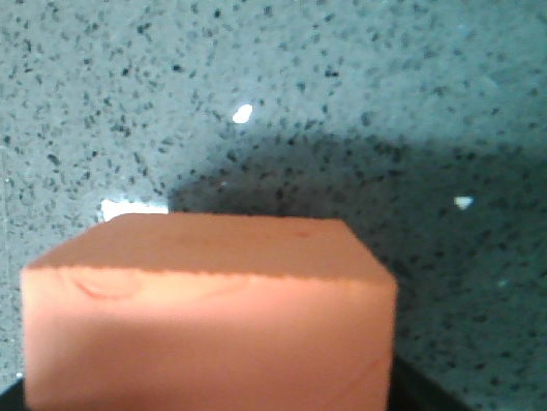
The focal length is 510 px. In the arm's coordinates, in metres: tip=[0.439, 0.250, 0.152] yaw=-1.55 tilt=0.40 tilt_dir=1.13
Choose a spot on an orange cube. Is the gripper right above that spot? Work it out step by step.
Orange cube: at (208, 353)
Where the gripper would land: (225, 376)
Error right in the image ≈ 0.011 m (as if seen from straight overhead; perspective puts the point's pixel left of the landing spot)
Error up in the image ≈ 0.022 m
Image right, in the arm's axes = (cos(yaw), sin(yaw)) = (cos(-1.55), sin(-1.55)) = (0.021, -1.000)
Image up, in the arm's axes = (-sin(yaw), cos(yaw)) = (1.000, 0.021)
Move = error right · image right + error up · image up = 0.011 · (0.021, -1.000) + 0.022 · (1.000, 0.021) = (0.022, -0.011) m
New position = tip + move = (0.439, 0.250) + (0.022, -0.011) = (0.461, 0.239) m
Distance to move = √(0.022² + (-0.011)²) = 0.025 m
Lined up (within 0.02 m)? 0.025 ≥ 0.02, so no
